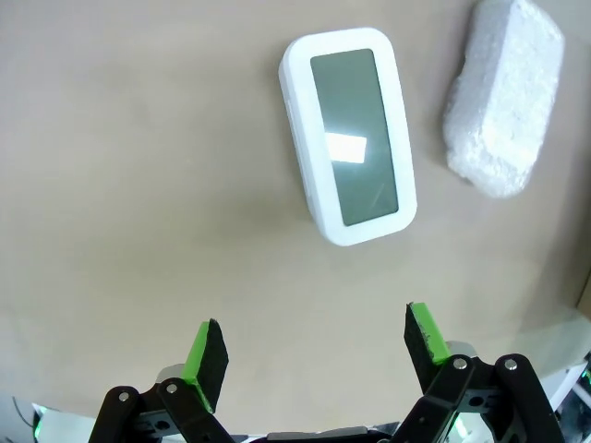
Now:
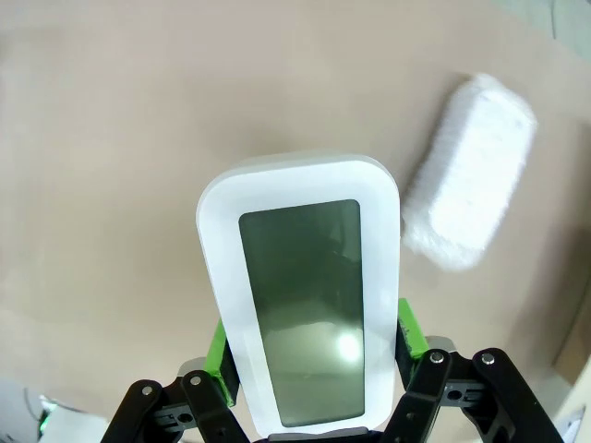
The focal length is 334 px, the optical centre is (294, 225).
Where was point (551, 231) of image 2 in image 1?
[575, 159]
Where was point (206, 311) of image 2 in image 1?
[209, 272]
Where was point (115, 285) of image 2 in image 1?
[93, 253]
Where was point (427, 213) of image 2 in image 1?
[474, 126]
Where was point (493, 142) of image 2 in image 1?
[532, 52]
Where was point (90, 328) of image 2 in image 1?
[67, 312]
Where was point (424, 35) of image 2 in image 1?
out of view
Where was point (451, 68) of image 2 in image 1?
out of view
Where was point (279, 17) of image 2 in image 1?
out of view
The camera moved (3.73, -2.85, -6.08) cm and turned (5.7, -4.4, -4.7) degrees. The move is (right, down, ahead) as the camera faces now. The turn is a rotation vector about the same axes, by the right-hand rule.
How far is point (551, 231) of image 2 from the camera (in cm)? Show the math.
In image 1: (575, 159)
Lens distortion: too large to triangulate
Depth by eye: about 32.3 cm
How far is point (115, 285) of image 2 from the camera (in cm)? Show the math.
In image 1: (93, 253)
Lens distortion: too large to triangulate
Depth by eye: about 31.0 cm
